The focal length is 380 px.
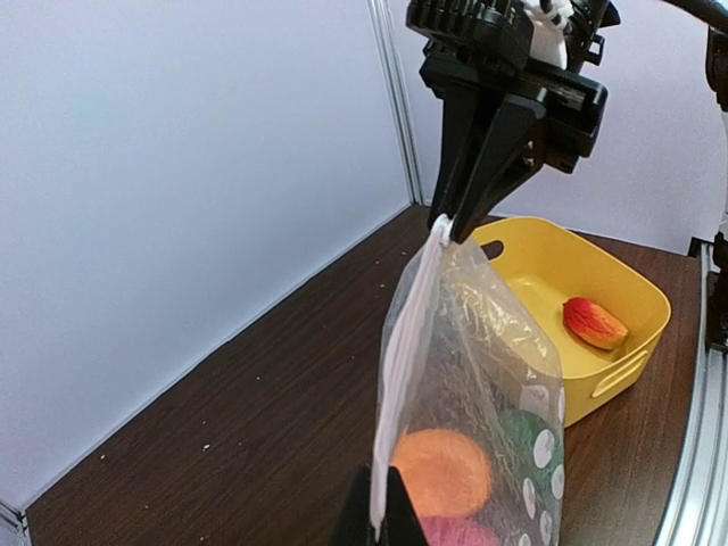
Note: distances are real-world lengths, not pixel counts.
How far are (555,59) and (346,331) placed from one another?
0.524 meters

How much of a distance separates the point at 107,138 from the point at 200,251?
0.254 metres

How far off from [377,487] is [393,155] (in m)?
0.931

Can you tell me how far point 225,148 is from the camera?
24.00 inches

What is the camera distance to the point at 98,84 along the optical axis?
1.373ft

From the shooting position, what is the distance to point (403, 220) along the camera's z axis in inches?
36.21

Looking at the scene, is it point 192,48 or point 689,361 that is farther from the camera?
point 192,48

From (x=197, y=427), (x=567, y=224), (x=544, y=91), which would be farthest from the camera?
(x=567, y=224)

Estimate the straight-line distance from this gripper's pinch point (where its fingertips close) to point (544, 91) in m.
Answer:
0.180

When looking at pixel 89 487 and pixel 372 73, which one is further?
pixel 372 73

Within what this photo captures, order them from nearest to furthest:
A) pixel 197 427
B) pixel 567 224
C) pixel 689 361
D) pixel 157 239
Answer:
pixel 689 361 → pixel 197 427 → pixel 157 239 → pixel 567 224

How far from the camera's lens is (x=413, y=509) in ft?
0.232

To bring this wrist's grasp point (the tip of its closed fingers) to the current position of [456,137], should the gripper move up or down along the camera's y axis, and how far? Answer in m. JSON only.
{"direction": "up", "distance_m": 0.128}

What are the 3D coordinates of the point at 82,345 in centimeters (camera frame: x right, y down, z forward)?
(-46.3, 9.6, 48.4)

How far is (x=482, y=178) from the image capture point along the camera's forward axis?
0.593 ft

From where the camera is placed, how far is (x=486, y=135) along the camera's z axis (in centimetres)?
18.6

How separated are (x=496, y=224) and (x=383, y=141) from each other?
1.459 feet

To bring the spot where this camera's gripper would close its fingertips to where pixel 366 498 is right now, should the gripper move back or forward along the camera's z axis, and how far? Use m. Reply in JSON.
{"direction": "back", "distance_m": 0.018}

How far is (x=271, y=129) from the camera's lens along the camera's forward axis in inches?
26.20

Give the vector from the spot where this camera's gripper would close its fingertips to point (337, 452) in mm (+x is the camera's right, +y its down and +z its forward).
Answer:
(-45, 151, 343)

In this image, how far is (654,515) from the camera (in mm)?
266

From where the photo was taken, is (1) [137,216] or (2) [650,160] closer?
(1) [137,216]

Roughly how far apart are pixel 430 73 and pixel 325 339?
49.2 cm

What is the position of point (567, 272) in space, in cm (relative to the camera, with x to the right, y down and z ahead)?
(29.7, -1.9, 53.7)

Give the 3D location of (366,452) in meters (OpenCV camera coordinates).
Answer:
(-0.008, 0.200, 0.428)

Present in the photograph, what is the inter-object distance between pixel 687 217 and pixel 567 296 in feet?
1.165

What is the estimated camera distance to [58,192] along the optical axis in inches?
16.44
